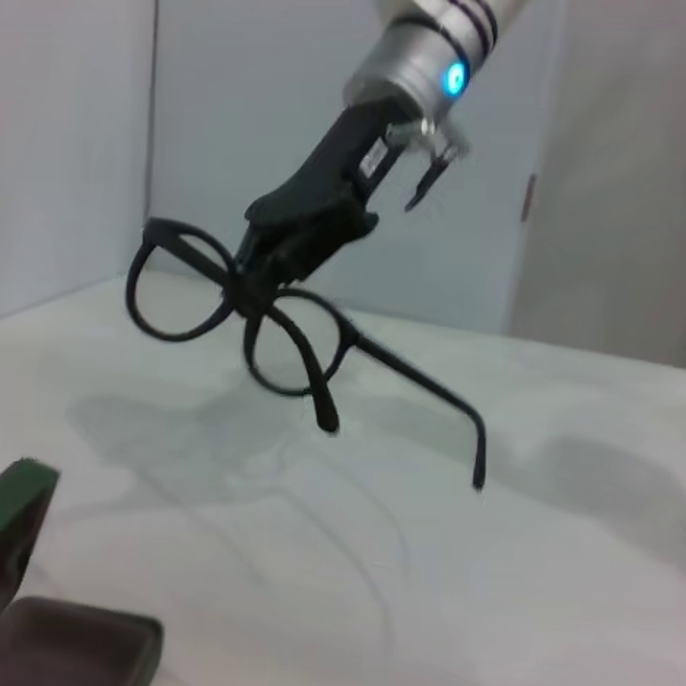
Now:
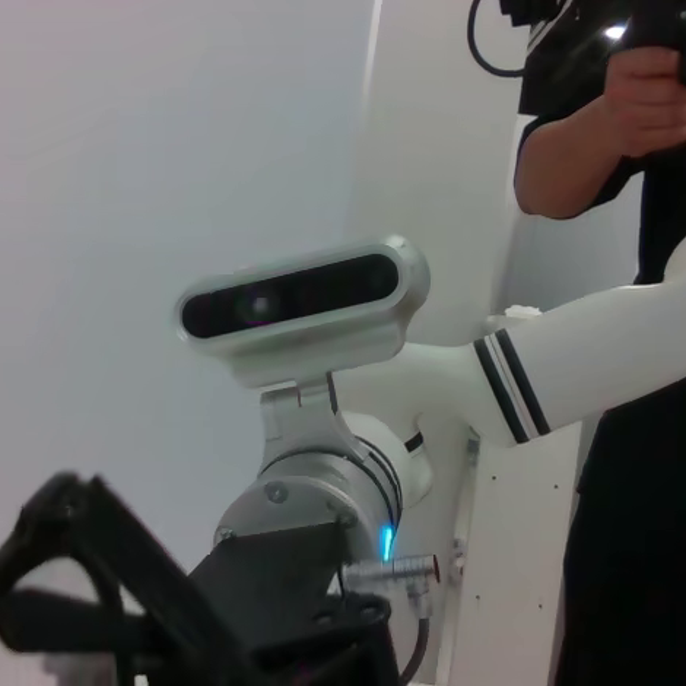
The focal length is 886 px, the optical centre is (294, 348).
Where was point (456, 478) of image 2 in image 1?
out of view
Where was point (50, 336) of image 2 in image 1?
[302, 53]
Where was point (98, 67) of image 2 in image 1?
out of view
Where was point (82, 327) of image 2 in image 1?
[329, 44]
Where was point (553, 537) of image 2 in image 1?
out of view
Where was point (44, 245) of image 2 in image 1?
out of view
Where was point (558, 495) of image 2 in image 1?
out of view
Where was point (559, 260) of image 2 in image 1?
out of view
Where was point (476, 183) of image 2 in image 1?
out of view
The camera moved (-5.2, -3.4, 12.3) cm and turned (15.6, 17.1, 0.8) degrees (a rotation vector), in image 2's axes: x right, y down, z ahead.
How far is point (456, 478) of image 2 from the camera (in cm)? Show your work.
Same point in image 1: out of view, so can't triangulate
Depth by eye ~ 182.2 cm
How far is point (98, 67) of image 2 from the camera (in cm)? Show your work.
Same point in image 1: out of view, so can't triangulate
Depth by eye ~ 75.3 cm
